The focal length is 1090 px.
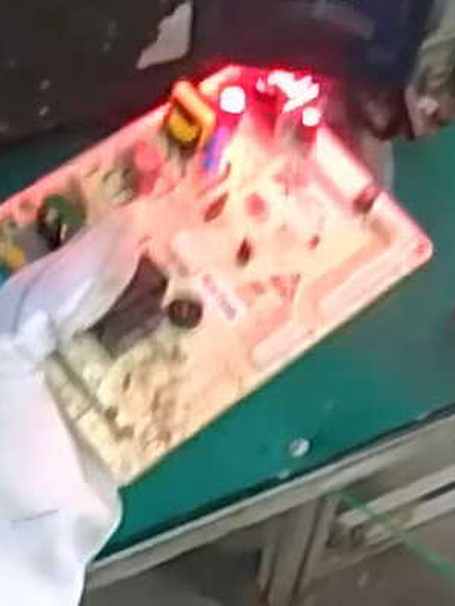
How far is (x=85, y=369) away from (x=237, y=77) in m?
0.119

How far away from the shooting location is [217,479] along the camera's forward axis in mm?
413

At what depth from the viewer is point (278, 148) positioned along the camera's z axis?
396 millimetres

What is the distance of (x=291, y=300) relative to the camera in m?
0.373

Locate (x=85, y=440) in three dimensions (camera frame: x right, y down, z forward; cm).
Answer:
(-4.5, 4.3, 33.9)

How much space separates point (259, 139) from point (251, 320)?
7.0 cm

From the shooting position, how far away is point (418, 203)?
1.685 feet

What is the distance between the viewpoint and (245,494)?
41.4 cm

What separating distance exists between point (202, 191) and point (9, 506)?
0.135m

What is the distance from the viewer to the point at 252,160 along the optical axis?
39.1cm

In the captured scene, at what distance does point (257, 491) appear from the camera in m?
0.415

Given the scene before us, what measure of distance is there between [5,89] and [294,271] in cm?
21.1

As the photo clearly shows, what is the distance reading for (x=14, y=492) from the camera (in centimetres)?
30.8

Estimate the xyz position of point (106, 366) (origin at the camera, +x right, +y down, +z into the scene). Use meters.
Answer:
(-0.039, 0.021, 0.350)

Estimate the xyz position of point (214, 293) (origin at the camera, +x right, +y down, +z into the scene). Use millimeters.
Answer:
(-5, -3, 369)

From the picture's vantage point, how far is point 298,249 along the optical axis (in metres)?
0.380
